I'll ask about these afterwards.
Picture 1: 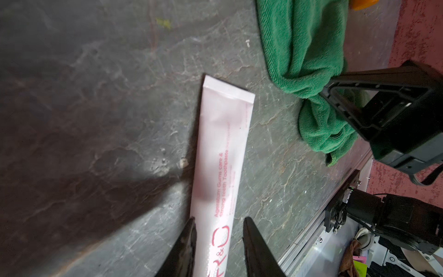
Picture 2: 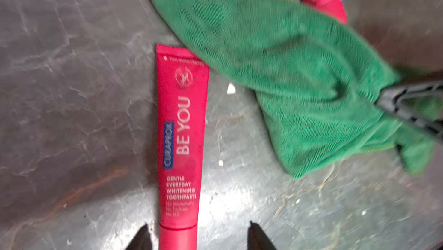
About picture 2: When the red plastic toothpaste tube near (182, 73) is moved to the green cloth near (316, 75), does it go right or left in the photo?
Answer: right
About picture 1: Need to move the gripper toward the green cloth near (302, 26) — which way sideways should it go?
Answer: right
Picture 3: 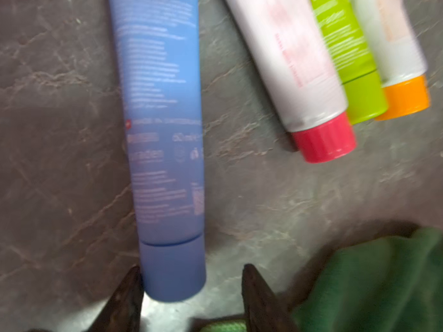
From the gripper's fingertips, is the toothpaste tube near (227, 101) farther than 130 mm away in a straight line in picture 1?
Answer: no
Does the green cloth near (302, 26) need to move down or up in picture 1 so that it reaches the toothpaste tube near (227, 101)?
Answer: down
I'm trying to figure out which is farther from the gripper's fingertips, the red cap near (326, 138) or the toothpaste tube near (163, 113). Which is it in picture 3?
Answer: the red cap
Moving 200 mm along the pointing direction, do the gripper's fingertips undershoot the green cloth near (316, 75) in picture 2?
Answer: no
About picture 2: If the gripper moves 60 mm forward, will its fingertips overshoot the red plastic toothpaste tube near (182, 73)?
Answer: no
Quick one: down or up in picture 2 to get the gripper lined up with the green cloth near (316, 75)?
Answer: up
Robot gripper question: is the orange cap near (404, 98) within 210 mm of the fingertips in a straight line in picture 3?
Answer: yes
